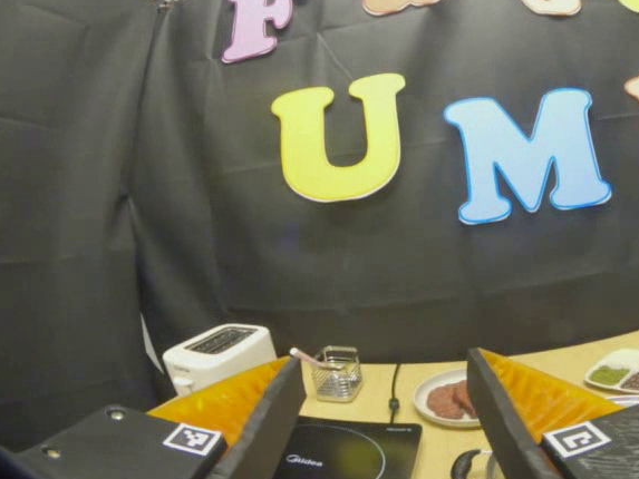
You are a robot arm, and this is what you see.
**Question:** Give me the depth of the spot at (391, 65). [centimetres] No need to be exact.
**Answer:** approx. 77 cm

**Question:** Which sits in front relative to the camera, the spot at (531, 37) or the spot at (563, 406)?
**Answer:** the spot at (563, 406)

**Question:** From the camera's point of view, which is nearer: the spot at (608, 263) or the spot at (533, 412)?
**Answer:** the spot at (533, 412)

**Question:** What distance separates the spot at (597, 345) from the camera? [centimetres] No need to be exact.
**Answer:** approx. 59 cm

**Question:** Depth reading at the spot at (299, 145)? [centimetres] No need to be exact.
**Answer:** approx. 85 cm

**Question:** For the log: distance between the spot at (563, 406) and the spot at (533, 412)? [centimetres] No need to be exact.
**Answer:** approx. 1 cm

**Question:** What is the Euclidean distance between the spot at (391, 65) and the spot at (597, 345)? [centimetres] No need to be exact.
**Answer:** approx. 92 cm

